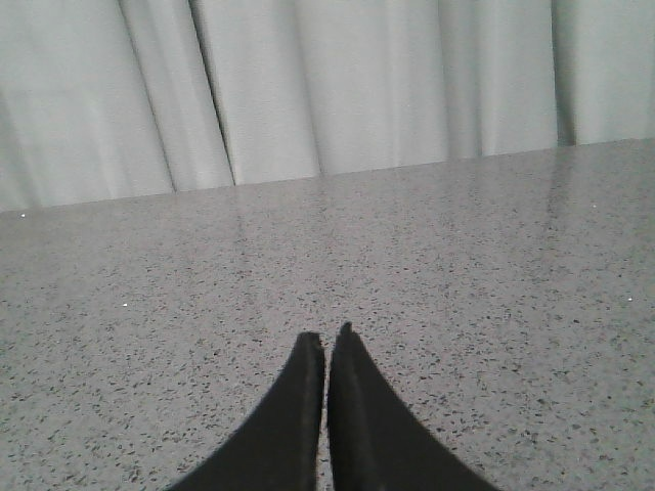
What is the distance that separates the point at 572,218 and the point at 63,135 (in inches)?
21.17

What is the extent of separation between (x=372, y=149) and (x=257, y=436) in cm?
55.8

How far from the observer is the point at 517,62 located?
1.875ft

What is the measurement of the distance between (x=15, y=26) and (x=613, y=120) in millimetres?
685

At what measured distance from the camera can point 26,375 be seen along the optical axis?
0.292 meters

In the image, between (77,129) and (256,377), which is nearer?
(256,377)

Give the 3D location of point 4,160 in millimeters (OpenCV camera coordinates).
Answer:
(-376, -76, 592)

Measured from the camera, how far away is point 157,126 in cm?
58.8

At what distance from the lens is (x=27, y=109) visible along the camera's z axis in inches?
22.59

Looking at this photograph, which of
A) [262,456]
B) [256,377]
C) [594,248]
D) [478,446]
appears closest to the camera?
[262,456]

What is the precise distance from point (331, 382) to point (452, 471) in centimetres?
3.8

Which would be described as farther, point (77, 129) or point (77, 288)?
point (77, 129)

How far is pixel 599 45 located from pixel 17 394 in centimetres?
63.7

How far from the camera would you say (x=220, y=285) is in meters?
0.370

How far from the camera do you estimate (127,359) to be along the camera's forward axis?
29.5 centimetres

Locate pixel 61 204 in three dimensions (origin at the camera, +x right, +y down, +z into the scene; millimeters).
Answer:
(-320, -25, 611)

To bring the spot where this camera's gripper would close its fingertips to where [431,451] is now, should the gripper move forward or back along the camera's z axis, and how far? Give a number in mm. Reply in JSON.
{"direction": "back", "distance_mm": 46}

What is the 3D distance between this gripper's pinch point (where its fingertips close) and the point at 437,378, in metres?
0.151

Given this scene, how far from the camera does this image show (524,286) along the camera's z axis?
32.3 centimetres

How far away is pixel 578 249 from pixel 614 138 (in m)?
0.327

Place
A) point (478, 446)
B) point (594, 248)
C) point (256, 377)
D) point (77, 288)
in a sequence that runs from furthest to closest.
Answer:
point (77, 288)
point (594, 248)
point (256, 377)
point (478, 446)

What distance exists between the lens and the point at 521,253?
368 mm

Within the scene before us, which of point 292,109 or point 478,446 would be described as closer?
point 478,446

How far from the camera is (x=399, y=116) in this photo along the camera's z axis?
0.587 meters

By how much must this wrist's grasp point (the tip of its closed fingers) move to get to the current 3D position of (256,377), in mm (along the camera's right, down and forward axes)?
(-38, 48, 150)

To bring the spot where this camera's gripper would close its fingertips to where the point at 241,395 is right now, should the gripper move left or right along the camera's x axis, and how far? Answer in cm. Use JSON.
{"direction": "left", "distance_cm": 4.4}

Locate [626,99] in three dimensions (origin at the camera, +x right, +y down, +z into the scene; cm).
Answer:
(35.0, -14.7, 59.8)
